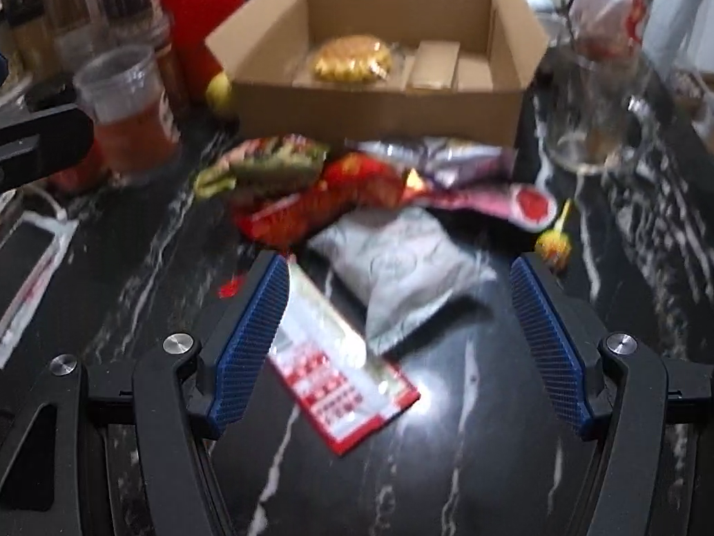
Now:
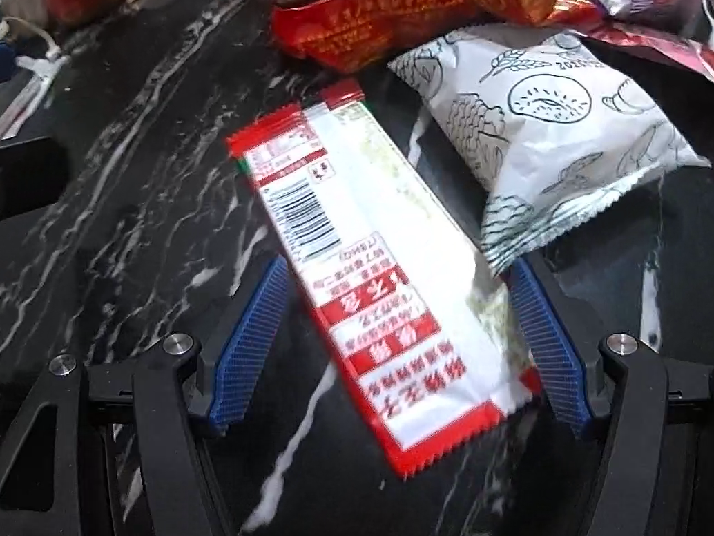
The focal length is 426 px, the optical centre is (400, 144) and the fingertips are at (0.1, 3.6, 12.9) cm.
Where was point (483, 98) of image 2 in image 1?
[358, 266]
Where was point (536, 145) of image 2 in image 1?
[385, 290]
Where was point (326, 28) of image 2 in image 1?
[270, 223]
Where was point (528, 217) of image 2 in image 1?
[388, 324]
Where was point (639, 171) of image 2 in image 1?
[448, 293]
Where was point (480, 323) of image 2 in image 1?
[369, 377]
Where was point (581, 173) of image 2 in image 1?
[413, 300]
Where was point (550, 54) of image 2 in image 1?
[396, 232]
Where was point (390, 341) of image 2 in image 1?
[324, 388]
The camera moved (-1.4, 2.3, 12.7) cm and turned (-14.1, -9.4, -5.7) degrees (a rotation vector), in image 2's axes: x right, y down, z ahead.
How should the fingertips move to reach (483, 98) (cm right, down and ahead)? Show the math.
In image 1: (358, 266)
Lens distortion: too large to triangulate
Depth by eye ≈ 13.2 cm
Right of the camera = (x - centre x) × depth / focal length = (483 - 400) × 13.2 / 426 = 2.6 cm
Down from the camera = (y - centre y) × depth / focal length = (98 - 144) × 13.2 / 426 = -1.4 cm
Offset = (right, down, depth) - fingertips = (2.6, -1.4, 13.2) - (0.1, 3.6, 12.9) = (2.5, -5.0, 0.3) cm
Between the fingers? no
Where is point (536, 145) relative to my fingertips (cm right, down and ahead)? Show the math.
In image 1: (385, 290)
Lens distortion: too large to triangulate
Depth by eye ≈ 11.7 cm
Right of the camera ≈ 3.9 cm
Down from the camera ≈ 0.0 cm
Offset = (right, down, depth) - fingertips = (3.9, 0.0, 11.7) - (0.1, 3.6, 12.9) = (3.8, -3.6, -1.2) cm
Between the fingers? no
